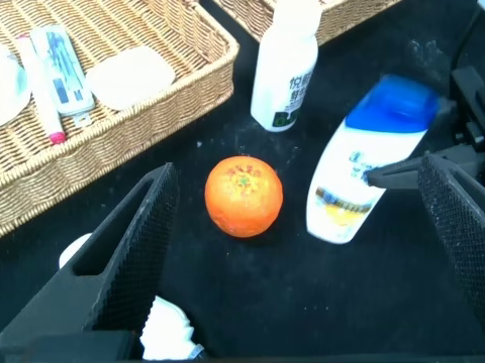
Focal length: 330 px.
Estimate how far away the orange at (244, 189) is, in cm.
29.7
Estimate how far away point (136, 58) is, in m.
0.37
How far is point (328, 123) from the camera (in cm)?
41.2
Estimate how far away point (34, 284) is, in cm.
28.0
